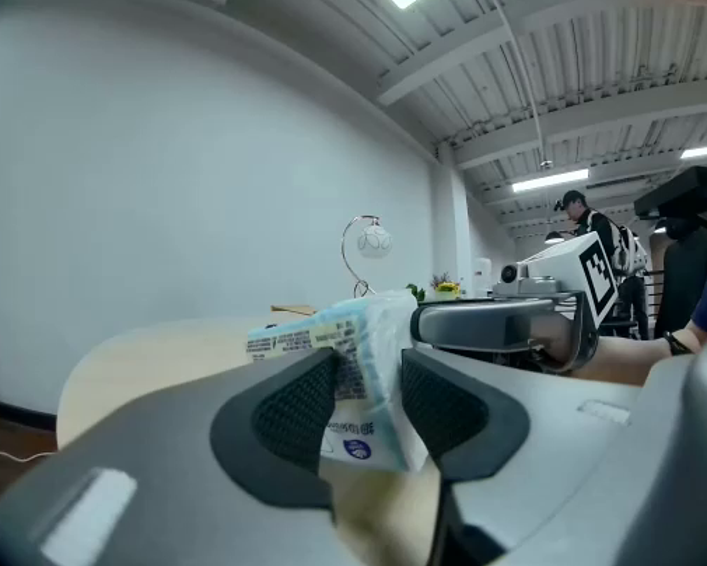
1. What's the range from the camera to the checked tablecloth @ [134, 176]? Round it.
I'd need a view that shows the checked tablecloth, and this one doesn't.
